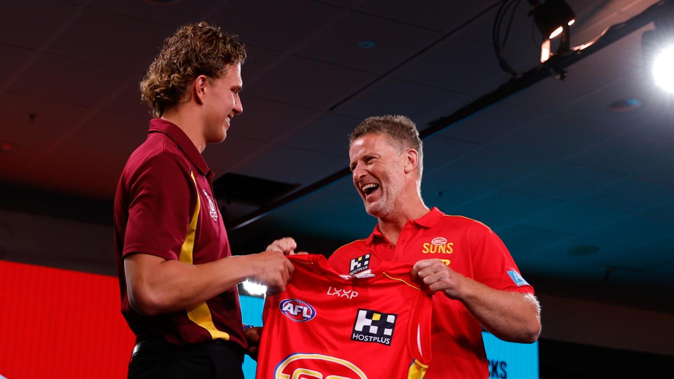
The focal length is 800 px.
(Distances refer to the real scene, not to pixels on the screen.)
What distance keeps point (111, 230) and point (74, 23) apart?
4.30 m

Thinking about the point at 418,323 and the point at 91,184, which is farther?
the point at 91,184

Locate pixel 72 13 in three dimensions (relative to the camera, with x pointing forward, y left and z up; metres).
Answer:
(5.05, 1.67, 1.11)

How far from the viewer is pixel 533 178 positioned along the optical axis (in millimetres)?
7441

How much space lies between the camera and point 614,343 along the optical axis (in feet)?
36.8

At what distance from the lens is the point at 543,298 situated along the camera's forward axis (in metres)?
11.0

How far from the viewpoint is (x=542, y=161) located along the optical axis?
23.1ft

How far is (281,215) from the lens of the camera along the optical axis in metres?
8.89

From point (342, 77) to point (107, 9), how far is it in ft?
5.51

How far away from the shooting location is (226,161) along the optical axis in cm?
745

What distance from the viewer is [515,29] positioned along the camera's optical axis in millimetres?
5039

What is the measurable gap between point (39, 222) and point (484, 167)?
4.89m

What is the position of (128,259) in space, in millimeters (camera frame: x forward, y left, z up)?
(1726, 449, -151)

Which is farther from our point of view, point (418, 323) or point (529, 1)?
point (529, 1)

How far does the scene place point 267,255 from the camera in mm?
1965

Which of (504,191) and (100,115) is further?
(504,191)

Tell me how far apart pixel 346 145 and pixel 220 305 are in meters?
5.02

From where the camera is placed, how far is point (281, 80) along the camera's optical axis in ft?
19.0

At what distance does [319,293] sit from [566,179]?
5430 mm

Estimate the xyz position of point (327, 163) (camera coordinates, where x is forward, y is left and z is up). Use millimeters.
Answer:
(7395, 90, 236)

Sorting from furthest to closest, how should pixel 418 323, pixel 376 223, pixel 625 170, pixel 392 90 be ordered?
pixel 376 223 → pixel 625 170 → pixel 392 90 → pixel 418 323

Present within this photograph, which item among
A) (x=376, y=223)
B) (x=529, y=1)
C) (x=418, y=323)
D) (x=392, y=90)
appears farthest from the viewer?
(x=376, y=223)

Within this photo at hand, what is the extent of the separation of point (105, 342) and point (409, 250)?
5239 mm
